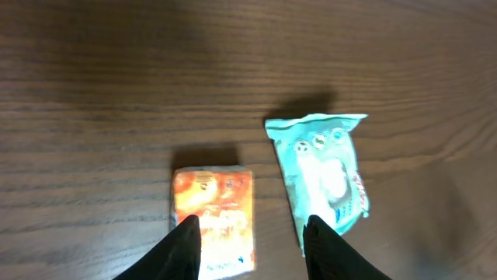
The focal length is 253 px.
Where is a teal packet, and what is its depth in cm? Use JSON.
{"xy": [322, 178], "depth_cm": 19.8}
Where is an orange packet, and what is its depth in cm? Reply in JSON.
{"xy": [214, 220], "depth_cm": 16.2}
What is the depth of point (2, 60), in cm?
13.4
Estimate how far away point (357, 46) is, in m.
0.25
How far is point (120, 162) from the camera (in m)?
0.16
